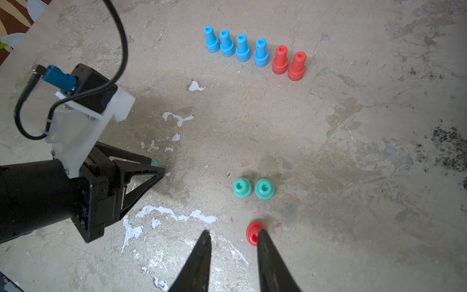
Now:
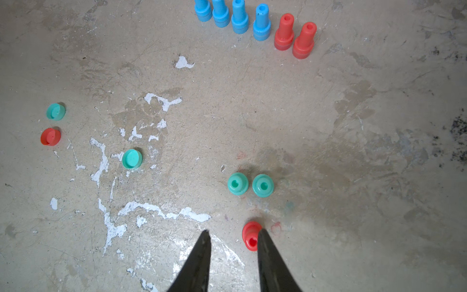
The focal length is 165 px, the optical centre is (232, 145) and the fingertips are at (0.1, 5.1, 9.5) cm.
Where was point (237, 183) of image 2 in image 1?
[241, 187]
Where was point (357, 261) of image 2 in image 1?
[354, 260]
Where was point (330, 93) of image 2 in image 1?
[322, 109]
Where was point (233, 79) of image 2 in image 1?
[237, 99]
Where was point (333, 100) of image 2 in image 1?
[324, 114]
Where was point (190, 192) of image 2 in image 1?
[200, 196]
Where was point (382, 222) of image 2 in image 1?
[375, 223]
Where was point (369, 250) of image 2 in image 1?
[365, 249]
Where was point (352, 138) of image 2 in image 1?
[343, 147]
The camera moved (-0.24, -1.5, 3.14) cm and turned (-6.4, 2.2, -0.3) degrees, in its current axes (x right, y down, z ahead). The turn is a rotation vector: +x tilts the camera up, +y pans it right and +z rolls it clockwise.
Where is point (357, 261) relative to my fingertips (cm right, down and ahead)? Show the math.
In image 1: (354, 260)
Lens distortion: small
With the camera's turn undone = (354, 260) rotated by (6.4, -2.2, 0.3) degrees = (336, 233)
Shift in y = 233 - 261 = -28 px
Pixels from centre = 233 - 145 = 88 px
Depth = (focal length * move down - pixels from centre * move ahead) / shift = (165 * (-1.5) - 88 * 3.14) / (-28) = (-247.5 - 276.32) / (-28) = -523.82 / (-28) = 18.7 cm
Right of the camera: about 14.3 cm
Down from the camera: about 12.4 cm
From the fingertips = (right, down, depth) - fingertips = (14.3, 12.4, 18.7) - (0.1, 5.1, 9.5) = (14.2, 7.3, 9.2) cm
Is that point where the fingertips would close? no
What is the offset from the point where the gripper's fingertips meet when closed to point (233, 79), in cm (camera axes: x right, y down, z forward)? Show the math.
In image 1: (237, 99)
Lens distortion: small
With the camera's turn undone = (237, 99) rotated by (6.4, -2.2, 0.3) degrees = (231, 78)
Shift in x = 231 - 233 = -2 px, too small to triangulate
Estimated depth: about 24.5 cm
Right of the camera: about 0.1 cm
Down from the camera: about -9.1 cm
From the fingertips = (right, down, depth) - fingertips = (0.1, -9.1, 24.5) - (0.1, 5.1, 9.5) = (0.0, -14.2, 15.0) cm
Is that point where the fingertips would close? no
